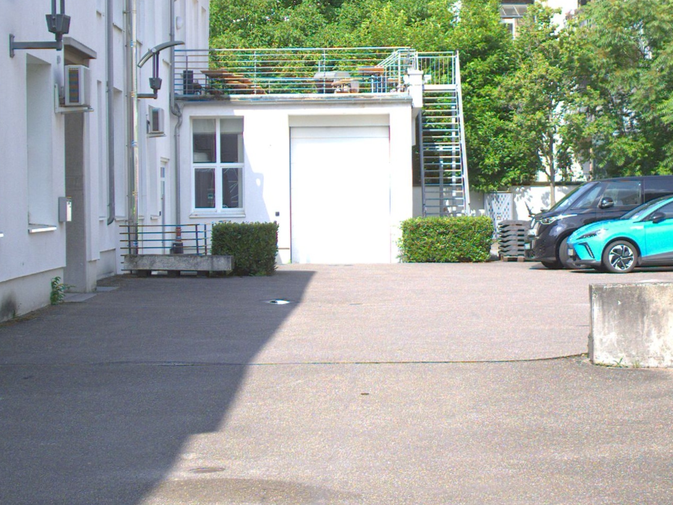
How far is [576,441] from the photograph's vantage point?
35.7 feet

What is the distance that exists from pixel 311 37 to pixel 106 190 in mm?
43527

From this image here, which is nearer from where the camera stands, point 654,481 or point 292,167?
point 654,481

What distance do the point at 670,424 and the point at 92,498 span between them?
4090 millimetres

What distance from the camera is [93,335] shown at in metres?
18.1

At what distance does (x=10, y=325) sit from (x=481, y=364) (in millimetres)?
6523

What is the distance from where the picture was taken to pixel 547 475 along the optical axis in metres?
9.62

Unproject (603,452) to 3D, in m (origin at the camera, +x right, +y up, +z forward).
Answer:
(1.54, -1.15, 10.50)

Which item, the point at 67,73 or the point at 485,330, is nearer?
the point at 485,330

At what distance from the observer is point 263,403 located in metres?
13.0

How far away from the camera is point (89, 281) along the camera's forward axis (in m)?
27.2

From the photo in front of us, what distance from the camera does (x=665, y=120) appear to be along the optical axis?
5016cm

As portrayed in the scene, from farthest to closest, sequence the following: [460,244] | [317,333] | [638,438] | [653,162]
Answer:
[653,162], [460,244], [317,333], [638,438]

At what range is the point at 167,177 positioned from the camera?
4081cm

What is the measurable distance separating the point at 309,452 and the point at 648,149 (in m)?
41.3

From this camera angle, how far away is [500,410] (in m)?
12.4

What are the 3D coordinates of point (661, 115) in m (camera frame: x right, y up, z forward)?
(8.90, 3.74, 49.65)

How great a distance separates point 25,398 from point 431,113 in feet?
120

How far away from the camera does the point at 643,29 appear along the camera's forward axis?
49.8 metres

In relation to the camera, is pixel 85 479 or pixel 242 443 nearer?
pixel 85 479

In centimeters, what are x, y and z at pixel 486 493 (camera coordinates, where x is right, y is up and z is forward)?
(73, -117, 891)

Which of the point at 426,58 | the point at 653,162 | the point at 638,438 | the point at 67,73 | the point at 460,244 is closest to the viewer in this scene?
the point at 638,438

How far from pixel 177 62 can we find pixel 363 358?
27161mm
